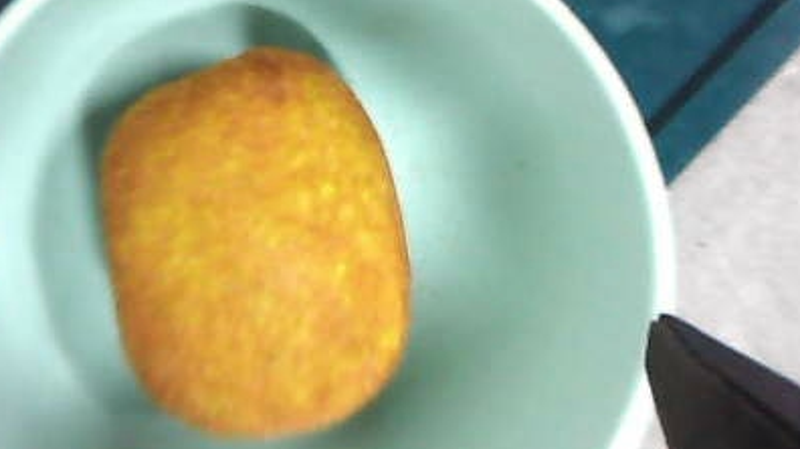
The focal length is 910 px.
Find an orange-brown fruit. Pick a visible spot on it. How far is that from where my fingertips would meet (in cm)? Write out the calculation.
Where the fingertips would meet: pixel (319, 345), depth: about 12.3 cm
Orange-brown fruit: pixel (253, 229), depth: about 16.1 cm
Ahead = object depth - fingertip depth = 16.1 - 12.3 = 3.8 cm
Right of the fingertips: about -1.1 cm
Down from the fingertips: about -1.1 cm
Straight-line distance = sqrt(ahead^2 + right^2 + down^2) = sqrt(3.8^2 + (-1.1)^2 + (-1.1)^2) = 4.1 cm
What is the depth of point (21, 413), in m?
0.17
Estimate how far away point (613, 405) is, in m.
0.15
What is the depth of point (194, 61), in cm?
18.8
